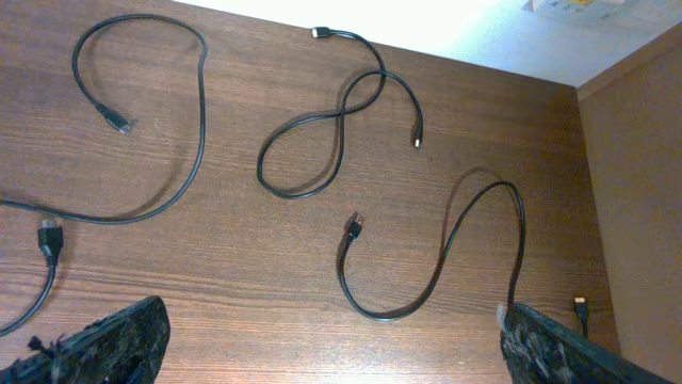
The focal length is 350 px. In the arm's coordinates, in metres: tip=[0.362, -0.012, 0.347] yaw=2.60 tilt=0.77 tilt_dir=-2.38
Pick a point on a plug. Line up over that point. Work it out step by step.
Plug: at (50, 234)
Going straight down, the gripper lands at: (266, 305)
Gap right in the image ≈ -0.242 m
Gap up in the image ≈ 0.072 m
Image right, in the arm's axes = (cos(yaw), sin(yaw)) = (cos(2.60), sin(2.60)) = (-0.857, 0.516)
Image up, in the arm's axes = (-sin(yaw), cos(yaw)) = (-0.516, -0.857)
Move = gap right * image right + gap up * image up = -0.242 * (-0.857, 0.516) + 0.072 * (-0.516, -0.857) = (0.170, -0.187) m
Goal = tip + move = (0.362, -0.012) + (0.170, -0.187) = (0.532, -0.199) m
Length of the move = sqrt(0.170^2 + (-0.187)^2) = 0.253 m
Lined up already (within 0.02 m)? 0.253 >= 0.02, so no
